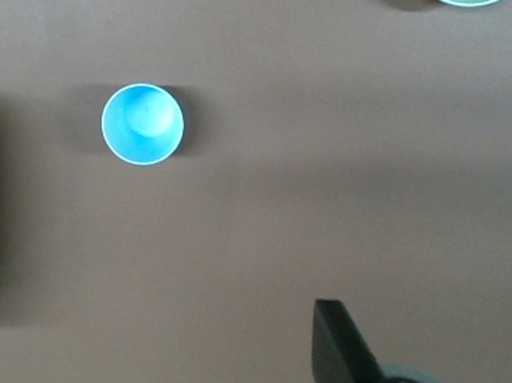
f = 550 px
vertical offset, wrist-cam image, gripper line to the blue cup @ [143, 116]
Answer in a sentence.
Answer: Nudge it 3.1 centimeters up.
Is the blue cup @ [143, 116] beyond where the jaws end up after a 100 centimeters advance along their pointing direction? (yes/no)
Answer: No.
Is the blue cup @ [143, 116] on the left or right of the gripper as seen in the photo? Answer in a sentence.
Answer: I'd say left.
